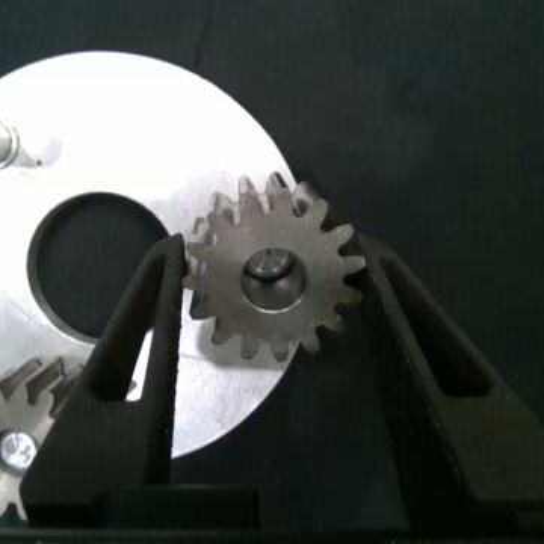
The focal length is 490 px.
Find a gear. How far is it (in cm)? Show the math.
Location: (271, 266)
Edges: (268, 342), (282, 184)
Span in pixels = √((282 - 268)² + (342 - 184)²) = 159 px
Physical span ≈ 3.6 cm
Distance = focal length × physical span / span in pixels = 490 × 3.6 / 159 = 11.1 cm
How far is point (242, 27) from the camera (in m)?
0.156
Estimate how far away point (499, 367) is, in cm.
16.5
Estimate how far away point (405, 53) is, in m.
0.154
